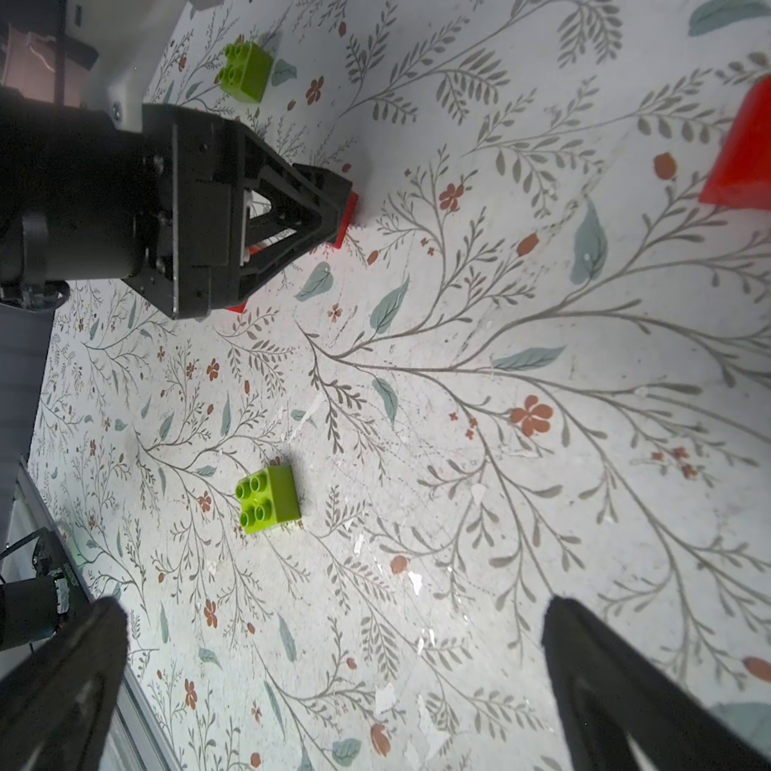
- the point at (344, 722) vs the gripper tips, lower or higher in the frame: lower
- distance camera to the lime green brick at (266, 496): 0.259 m
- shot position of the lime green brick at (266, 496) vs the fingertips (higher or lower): higher
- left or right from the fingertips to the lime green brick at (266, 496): left
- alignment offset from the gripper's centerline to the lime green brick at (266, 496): 0.046 m to the left / 0.087 m down
